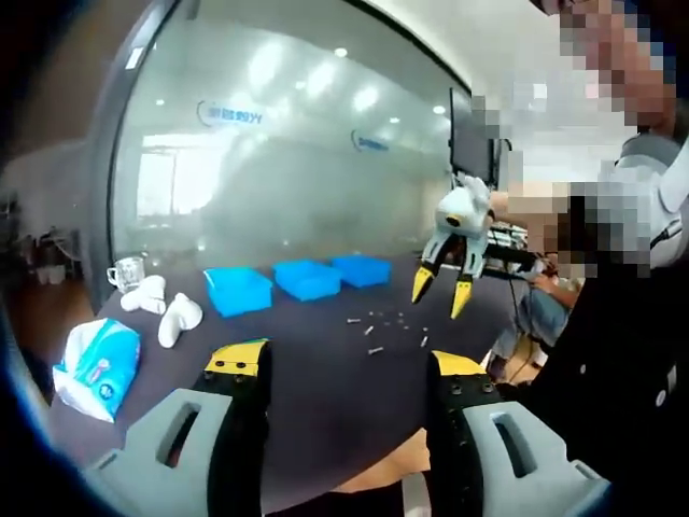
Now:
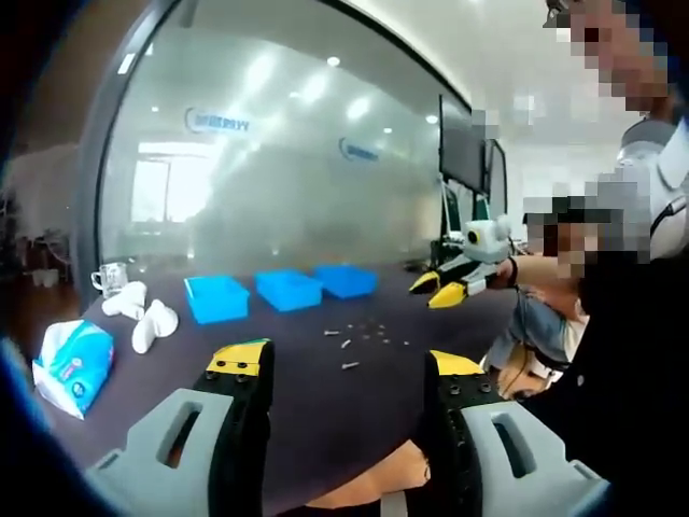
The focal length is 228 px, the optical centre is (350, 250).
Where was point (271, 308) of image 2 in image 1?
[293, 298]
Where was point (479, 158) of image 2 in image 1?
[488, 150]
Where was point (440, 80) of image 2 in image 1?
[449, 72]
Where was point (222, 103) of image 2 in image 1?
[232, 96]
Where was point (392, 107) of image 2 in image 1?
[400, 97]
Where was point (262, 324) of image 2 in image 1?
[284, 315]
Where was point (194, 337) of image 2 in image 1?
[219, 330]
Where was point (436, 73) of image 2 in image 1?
[445, 66]
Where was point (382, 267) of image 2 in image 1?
[393, 257]
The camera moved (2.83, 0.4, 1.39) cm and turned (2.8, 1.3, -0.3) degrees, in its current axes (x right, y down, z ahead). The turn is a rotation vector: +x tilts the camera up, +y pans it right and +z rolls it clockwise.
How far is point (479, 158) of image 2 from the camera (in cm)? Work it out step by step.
Match in image 1: (488, 150)
Lens distortion: too large to triangulate
Estimated depth ≈ 107.8 cm
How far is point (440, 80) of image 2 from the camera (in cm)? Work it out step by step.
Match in image 1: (449, 72)
Lens distortion: too large to triangulate
Estimated depth ≈ 144.0 cm
